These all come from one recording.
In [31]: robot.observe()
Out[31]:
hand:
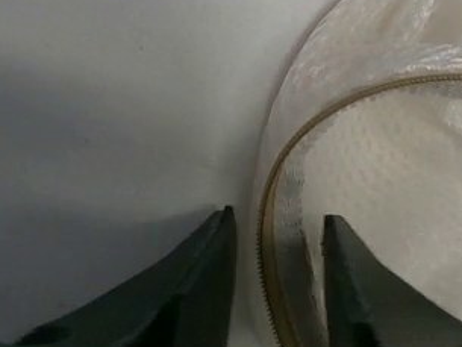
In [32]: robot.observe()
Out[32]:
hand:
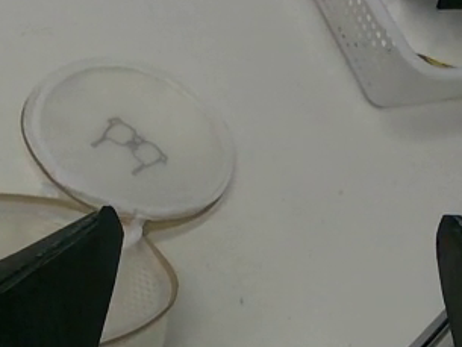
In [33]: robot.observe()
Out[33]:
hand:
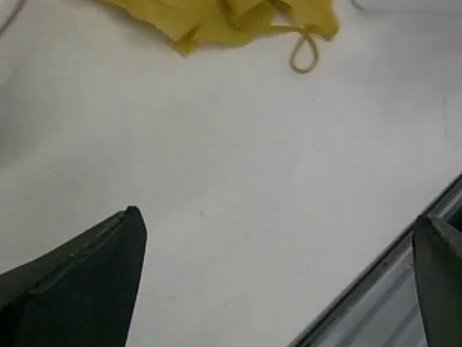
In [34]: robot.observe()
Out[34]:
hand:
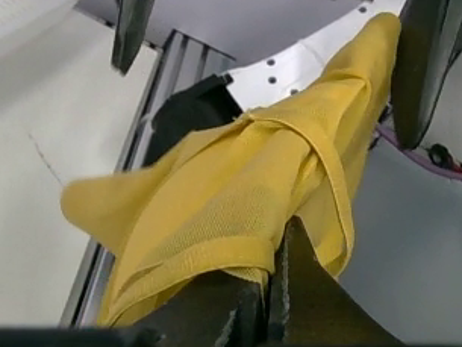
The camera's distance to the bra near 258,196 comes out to thirteen centimetres.
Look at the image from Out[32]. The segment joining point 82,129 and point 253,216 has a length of fifteen centimetres.
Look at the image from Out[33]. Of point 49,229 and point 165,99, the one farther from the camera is point 165,99.
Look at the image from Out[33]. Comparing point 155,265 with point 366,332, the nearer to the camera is point 155,265.
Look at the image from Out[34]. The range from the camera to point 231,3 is seventy-six centimetres.
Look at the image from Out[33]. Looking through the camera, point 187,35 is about forty-one centimetres away.
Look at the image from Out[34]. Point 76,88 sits sixty-five centimetres from the camera.
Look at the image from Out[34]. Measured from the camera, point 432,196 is eighty-six centimetres away.
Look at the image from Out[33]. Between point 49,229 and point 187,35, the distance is sixteen centimetres.
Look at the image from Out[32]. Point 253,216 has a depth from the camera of forty-nine centimetres.
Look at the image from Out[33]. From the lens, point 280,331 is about forty-one centimetres away.
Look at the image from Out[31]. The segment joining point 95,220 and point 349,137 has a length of seven centimetres.
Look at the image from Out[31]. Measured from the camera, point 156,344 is eight centimetres away.
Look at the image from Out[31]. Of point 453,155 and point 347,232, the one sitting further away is point 453,155.
